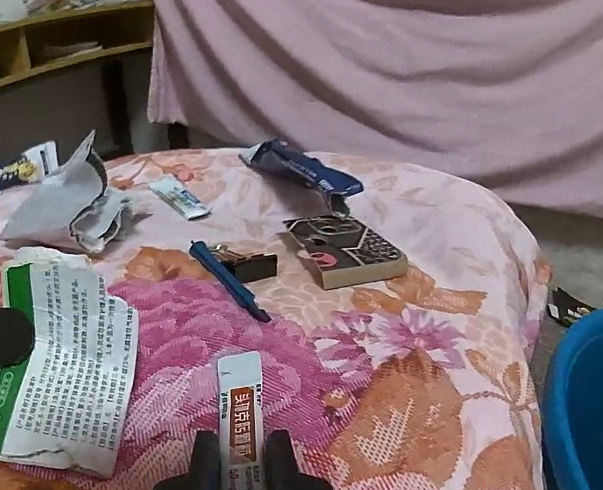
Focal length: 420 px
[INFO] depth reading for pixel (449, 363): 15.2 cm
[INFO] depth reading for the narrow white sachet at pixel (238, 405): 12.2 cm
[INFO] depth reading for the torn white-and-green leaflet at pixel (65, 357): 11.3 cm
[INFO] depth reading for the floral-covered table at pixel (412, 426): 12.7 cm
